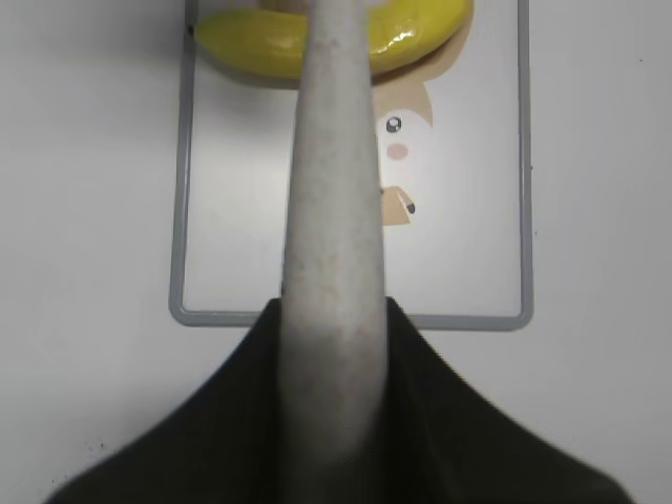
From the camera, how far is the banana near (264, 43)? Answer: 292 millimetres.
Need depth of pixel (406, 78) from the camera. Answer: Pixel (406, 78) sits about 327 millimetres away.
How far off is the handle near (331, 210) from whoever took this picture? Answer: It's 93 millimetres away.
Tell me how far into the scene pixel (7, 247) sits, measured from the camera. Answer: Estimated at 304 millimetres.
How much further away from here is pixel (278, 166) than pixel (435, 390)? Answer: Approximately 236 millimetres.
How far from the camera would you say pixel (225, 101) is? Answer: Roughly 318 millimetres from the viewpoint.
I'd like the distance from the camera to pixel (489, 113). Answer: 330 millimetres.
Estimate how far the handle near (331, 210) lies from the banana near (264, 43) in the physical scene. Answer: Around 228 millimetres.
